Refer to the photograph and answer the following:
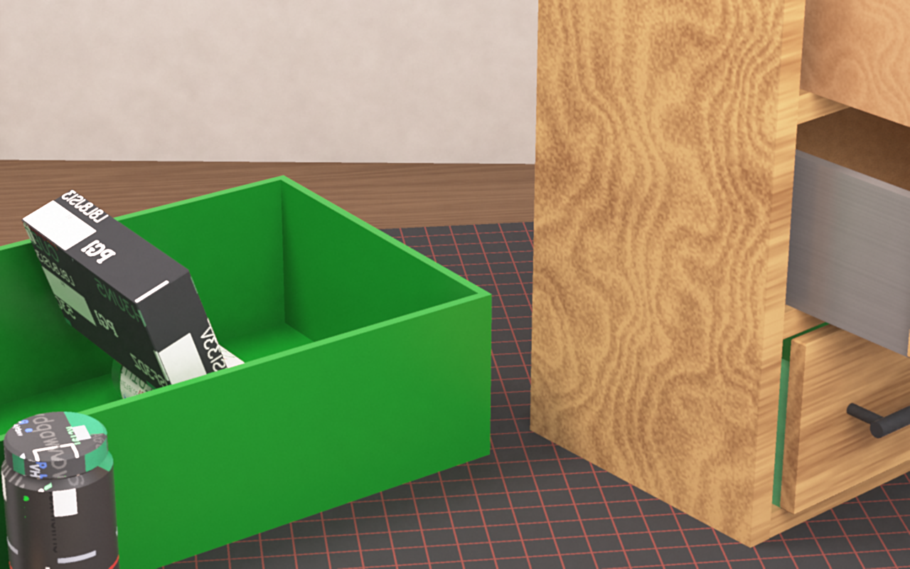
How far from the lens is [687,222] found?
148.8 cm

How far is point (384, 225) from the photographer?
3.66 metres

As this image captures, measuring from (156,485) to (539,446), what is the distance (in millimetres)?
297

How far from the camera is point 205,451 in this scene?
1.49m

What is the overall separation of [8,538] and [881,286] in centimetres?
53.2

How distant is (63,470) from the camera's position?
135.0 centimetres

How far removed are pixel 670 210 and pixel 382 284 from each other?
27.1cm

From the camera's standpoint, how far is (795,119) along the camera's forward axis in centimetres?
141.6

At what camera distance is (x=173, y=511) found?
1.49 m

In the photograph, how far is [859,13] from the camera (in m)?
1.37

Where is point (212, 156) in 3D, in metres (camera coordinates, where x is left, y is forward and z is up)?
(0.394, 3.893, 0.207)

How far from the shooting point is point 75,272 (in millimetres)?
1585

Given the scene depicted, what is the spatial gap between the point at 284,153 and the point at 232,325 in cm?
211.6

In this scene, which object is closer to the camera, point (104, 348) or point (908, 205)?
point (908, 205)

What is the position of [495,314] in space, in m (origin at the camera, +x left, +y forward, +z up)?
(-0.031, 1.843, -0.023)

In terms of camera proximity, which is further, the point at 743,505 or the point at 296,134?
the point at 296,134

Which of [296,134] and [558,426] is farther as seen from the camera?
[296,134]
